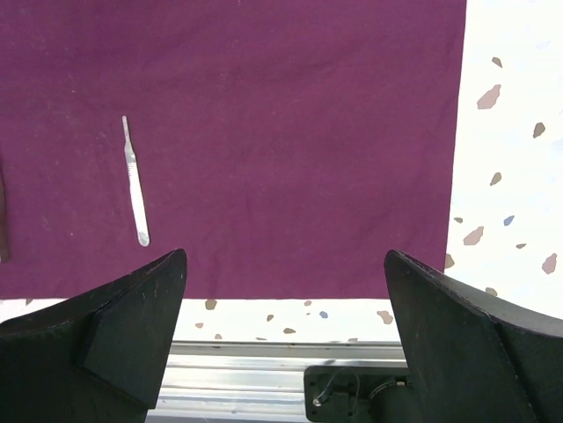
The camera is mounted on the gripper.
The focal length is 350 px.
Query: What is the distance between the camera and the spot at pixel column 119, row 300?
Result: roughly 9.1 cm
Query: Which one is farther, camera-wise: the spot at pixel column 260, row 251 or the spot at pixel column 241, row 33?
Result: the spot at pixel column 260, row 251
Query: Find the distance between the spot at pixel column 110, row 293 and the camera.
Result: roughly 9.5 cm
Query: Estimate how far from the lens the spot at pixel column 478, row 331 is.
Result: roughly 7.7 cm
